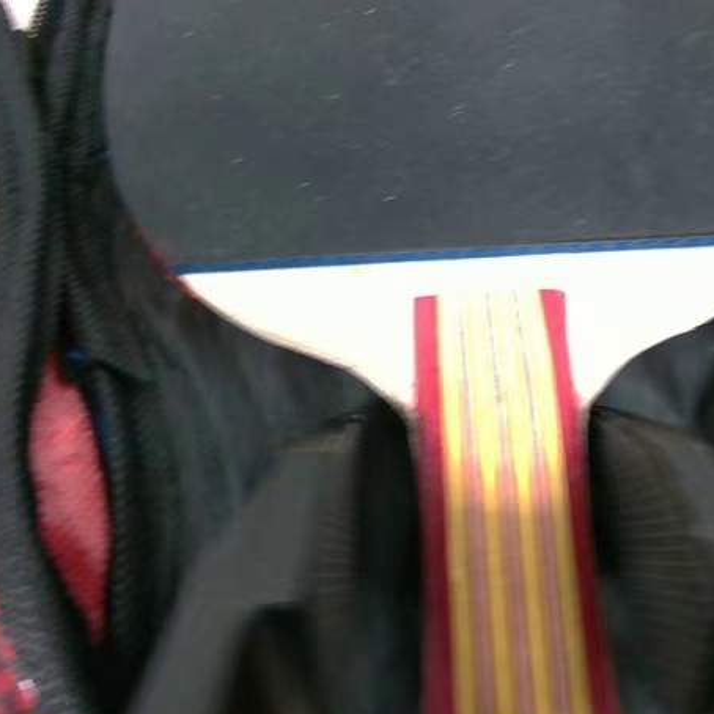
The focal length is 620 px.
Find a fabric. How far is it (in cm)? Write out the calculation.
Position in the image: (518, 661)
Edges: (425, 525), (586, 520)
Size in pixels = √((586 − 425)² + (525 − 520)²) = 161 px
Real size ≈ 2.1 cm
Depth = focal length × real size / size in pixels = 620 × 2.1 / 161 = 8.1 cm
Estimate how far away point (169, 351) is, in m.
0.101
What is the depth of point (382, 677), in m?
0.081
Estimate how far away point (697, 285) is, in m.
0.100
